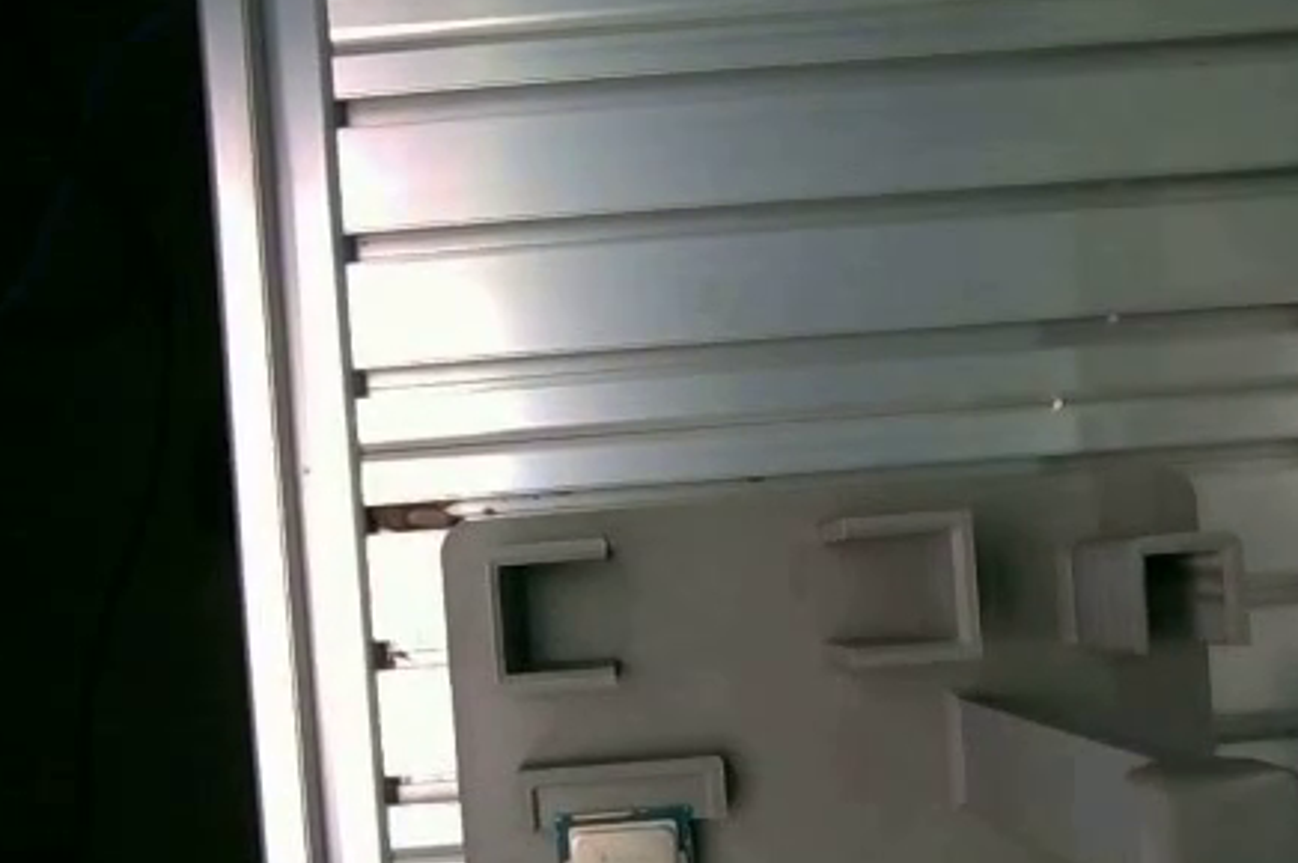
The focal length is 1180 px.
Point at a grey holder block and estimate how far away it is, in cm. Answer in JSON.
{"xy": [1138, 593], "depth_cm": 29.8}
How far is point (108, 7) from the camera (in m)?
1.182
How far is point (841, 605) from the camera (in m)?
0.338
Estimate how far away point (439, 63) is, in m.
0.345
